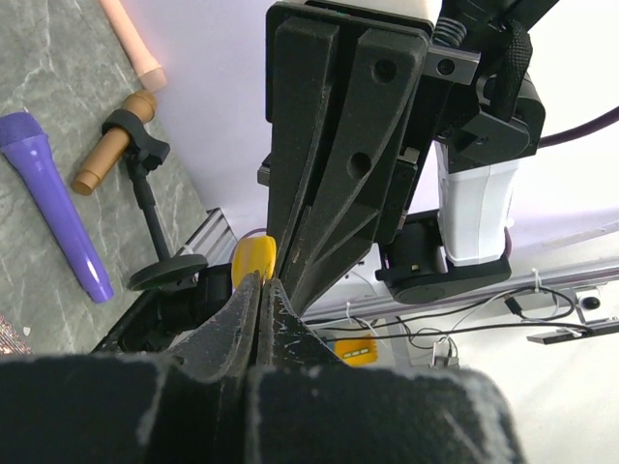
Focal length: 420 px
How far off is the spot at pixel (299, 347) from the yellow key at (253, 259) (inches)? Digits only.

2.9

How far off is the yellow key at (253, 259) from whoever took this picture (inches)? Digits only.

6.0

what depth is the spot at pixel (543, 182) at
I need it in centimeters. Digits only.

77.9

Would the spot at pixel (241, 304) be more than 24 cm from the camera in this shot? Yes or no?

No

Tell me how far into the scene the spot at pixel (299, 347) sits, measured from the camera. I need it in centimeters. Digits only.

8.3

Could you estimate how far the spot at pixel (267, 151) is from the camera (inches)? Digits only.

30.9

